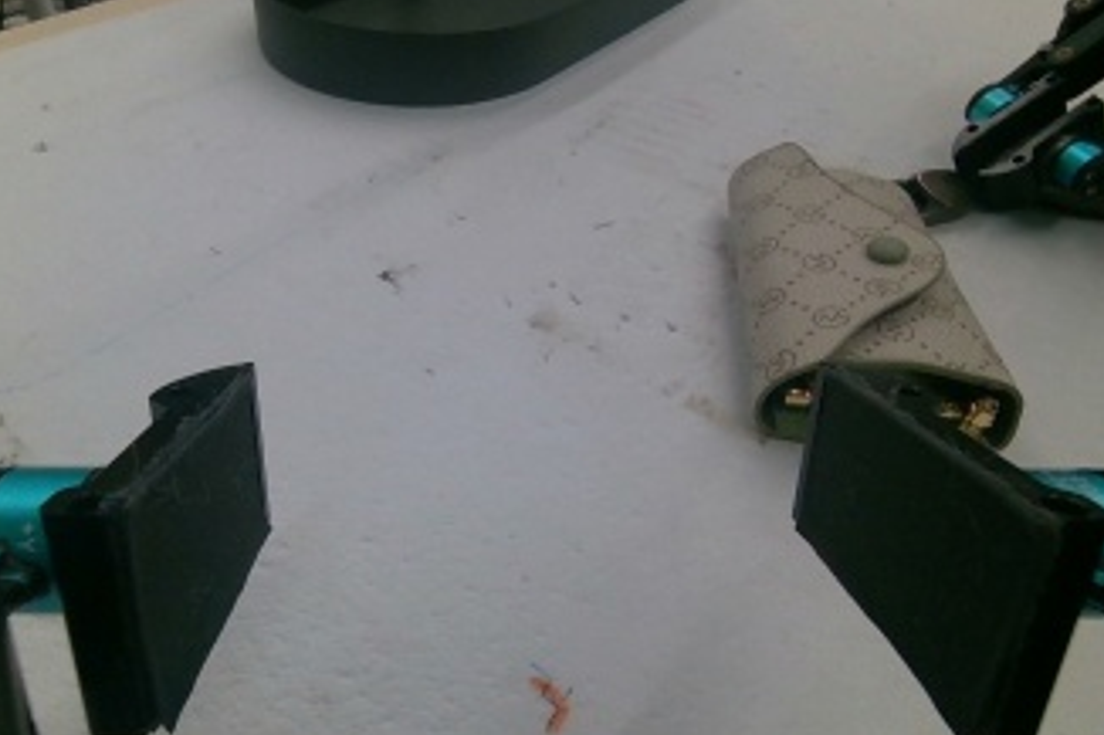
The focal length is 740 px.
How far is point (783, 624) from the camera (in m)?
0.157
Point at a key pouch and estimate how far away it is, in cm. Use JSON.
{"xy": [855, 303], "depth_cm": 18.5}
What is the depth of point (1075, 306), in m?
0.240
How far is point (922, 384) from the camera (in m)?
0.180
